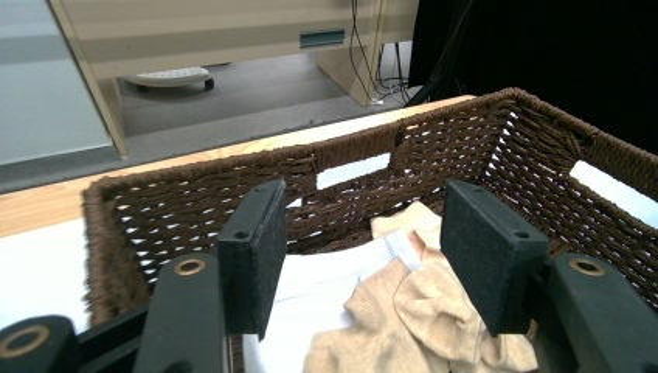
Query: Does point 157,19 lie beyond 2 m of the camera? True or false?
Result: false
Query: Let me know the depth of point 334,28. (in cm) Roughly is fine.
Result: 148 cm from the camera.
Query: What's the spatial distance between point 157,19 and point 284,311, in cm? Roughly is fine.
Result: roughly 128 cm
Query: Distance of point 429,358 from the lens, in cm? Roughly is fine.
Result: 22 cm.
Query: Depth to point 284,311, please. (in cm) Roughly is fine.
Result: That's 24 cm.
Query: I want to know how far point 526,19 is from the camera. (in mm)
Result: I'd estimate 1312 mm.
